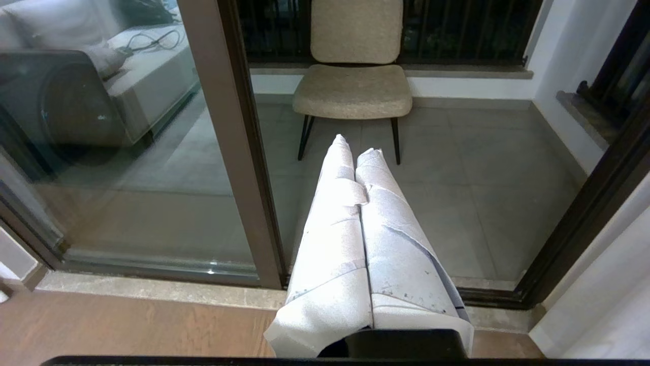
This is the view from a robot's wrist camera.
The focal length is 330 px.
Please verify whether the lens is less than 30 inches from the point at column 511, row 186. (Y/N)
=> N.
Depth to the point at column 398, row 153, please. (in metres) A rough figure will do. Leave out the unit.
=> 1.85
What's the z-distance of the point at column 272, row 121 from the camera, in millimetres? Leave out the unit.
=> 2189
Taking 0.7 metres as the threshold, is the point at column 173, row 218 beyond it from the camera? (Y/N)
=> Y.
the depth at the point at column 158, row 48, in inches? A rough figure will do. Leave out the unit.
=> 27
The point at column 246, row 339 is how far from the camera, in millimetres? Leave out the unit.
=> 1139
